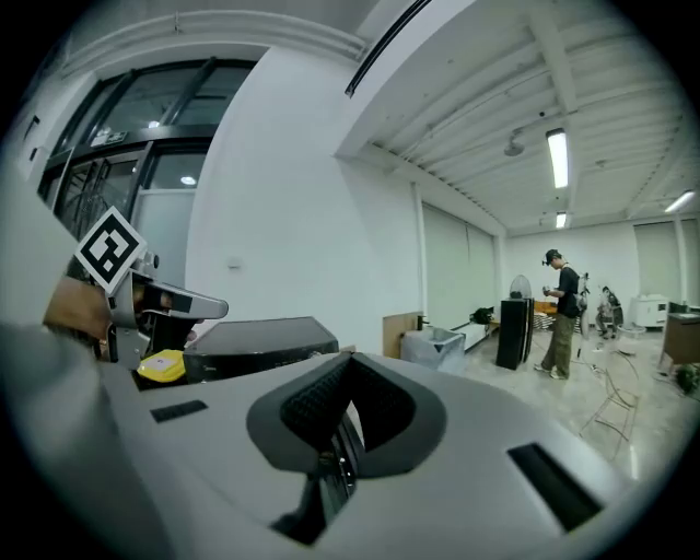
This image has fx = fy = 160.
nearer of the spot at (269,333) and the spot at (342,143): the spot at (269,333)
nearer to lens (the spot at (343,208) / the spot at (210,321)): the spot at (210,321)
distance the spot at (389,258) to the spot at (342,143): 1.28 metres
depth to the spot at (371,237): 1.70 metres
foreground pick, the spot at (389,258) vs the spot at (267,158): the spot at (267,158)
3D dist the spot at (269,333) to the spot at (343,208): 1.29 metres
